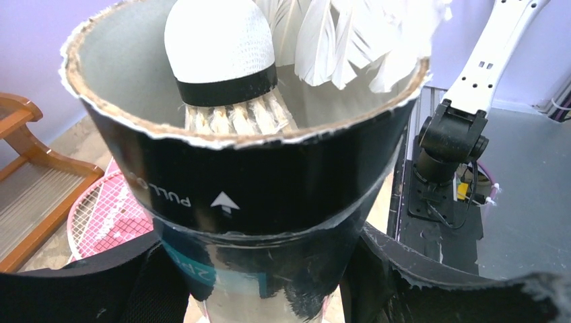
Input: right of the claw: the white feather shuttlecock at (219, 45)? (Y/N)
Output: N.
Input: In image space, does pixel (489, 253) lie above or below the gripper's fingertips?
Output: Below.
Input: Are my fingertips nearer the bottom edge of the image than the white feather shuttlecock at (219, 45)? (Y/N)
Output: Y.
